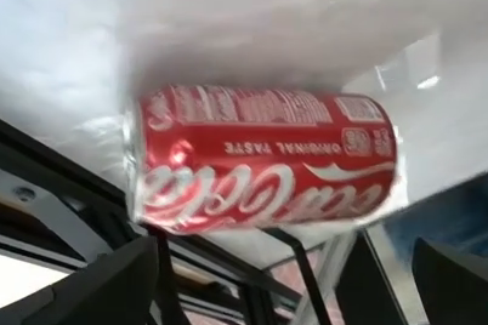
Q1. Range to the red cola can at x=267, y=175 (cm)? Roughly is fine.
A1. approx. 16 cm

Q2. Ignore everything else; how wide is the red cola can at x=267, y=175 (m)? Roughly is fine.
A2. approx. 0.06 m

